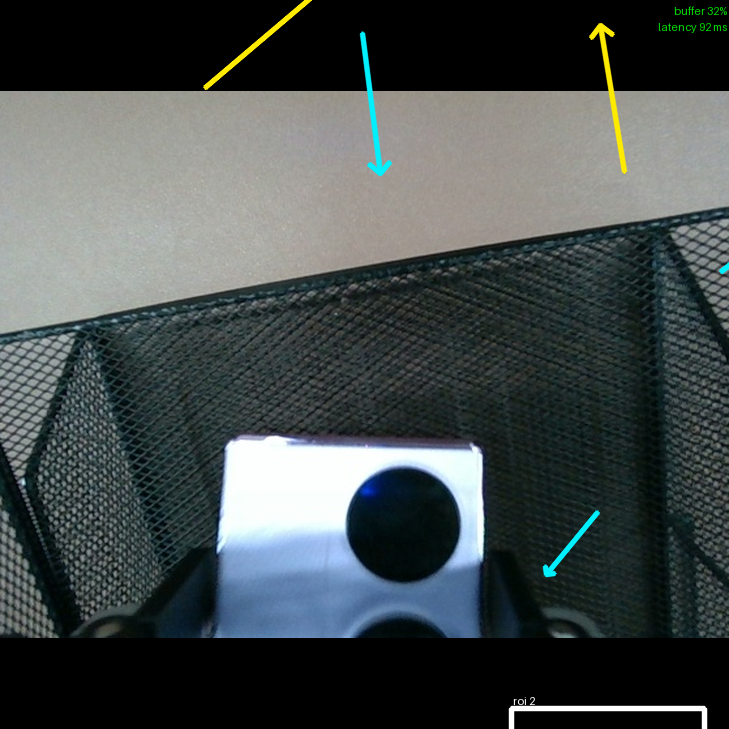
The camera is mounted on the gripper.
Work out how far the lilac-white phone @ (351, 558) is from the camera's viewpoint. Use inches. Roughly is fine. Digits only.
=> 6
